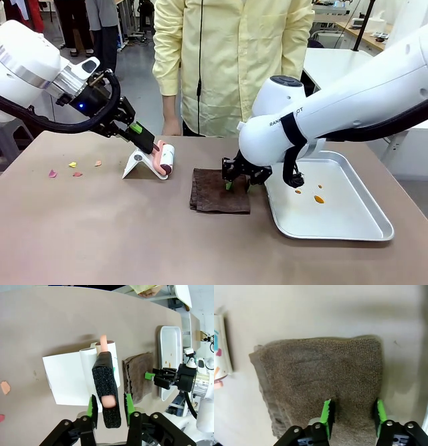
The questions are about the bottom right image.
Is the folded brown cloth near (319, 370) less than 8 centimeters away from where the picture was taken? No.
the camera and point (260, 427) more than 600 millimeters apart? No.
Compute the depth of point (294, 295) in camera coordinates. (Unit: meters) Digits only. 0.145
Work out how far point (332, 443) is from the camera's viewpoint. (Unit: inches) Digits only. 6.5
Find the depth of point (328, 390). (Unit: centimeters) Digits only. 14.9
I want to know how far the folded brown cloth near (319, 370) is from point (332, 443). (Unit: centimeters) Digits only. 10.0
